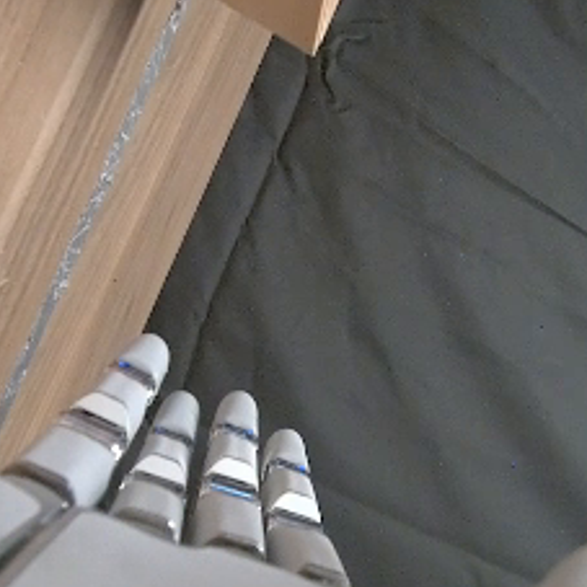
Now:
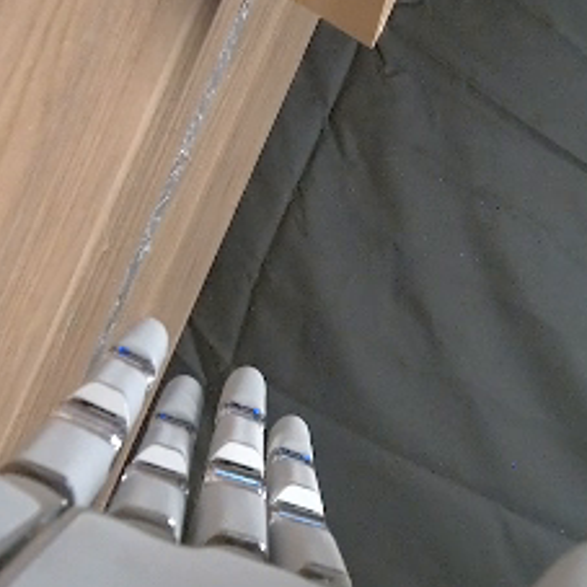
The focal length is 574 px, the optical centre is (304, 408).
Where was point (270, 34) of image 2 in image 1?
[209, 53]
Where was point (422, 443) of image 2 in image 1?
[385, 491]
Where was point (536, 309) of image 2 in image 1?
[497, 347]
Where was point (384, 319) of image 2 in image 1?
[340, 360]
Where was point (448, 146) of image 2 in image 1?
[402, 182]
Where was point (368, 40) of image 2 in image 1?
[305, 47]
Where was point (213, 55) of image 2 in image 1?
[135, 69]
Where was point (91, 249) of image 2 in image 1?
out of view
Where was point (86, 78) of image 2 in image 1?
out of view
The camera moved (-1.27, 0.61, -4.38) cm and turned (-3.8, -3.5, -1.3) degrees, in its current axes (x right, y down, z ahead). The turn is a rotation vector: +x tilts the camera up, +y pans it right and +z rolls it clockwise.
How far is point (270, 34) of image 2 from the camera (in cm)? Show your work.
Match in image 1: (209, 53)
Lens distortion: small, but non-square pixels can throw off triangulation
Estimated depth ≈ 43.3 cm
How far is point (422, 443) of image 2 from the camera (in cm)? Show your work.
Match in image 1: (385, 491)
Lens distortion: small, but non-square pixels can throw off triangulation
Estimated depth ≈ 66.9 cm
